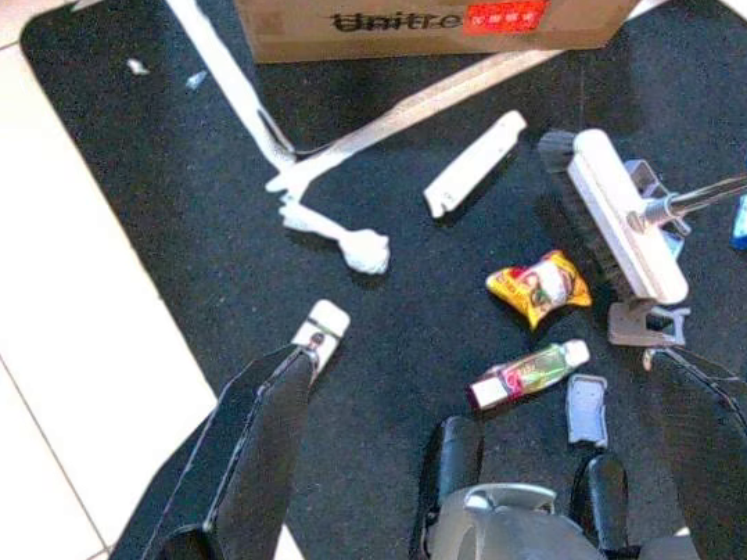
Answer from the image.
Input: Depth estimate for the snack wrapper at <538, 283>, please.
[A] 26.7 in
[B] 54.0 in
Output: [A] 26.7 in
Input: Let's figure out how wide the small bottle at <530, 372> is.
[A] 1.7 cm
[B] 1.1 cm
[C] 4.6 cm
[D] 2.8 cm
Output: [C] 4.6 cm
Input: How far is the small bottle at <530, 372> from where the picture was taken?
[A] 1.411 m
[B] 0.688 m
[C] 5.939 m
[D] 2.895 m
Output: [B] 0.688 m
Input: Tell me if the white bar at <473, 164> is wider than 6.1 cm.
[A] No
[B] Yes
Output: [A] No
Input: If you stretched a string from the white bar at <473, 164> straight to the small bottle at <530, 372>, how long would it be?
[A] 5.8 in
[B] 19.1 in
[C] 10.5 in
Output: [C] 10.5 in
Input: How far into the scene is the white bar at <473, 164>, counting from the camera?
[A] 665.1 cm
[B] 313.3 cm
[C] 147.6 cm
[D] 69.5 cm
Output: [D] 69.5 cm
